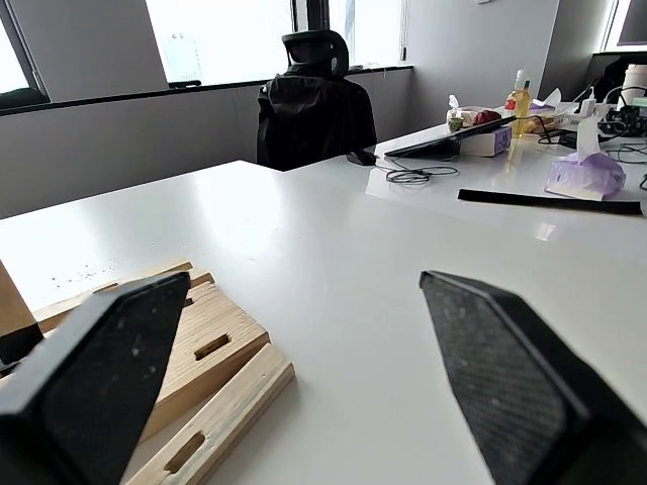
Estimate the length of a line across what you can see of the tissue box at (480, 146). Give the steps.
Real span ≈ 14.5 cm
Edge pixels: (461, 152), (511, 137)
Span in pixels = sqrt((511 - 461)^2 + (152 - 137)^2) = 52 px
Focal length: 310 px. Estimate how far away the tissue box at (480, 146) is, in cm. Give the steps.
Distance = focal length * real span / span in pixels = 310 * 14.5 / 52 = 86.4 cm
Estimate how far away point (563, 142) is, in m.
0.922
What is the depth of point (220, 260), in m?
0.491
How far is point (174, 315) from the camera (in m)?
0.089
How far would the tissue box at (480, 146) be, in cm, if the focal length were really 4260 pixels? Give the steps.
Distance = focal length * real span / span in pixels = 4260 * 14.5 / 52 = 1187.9 cm
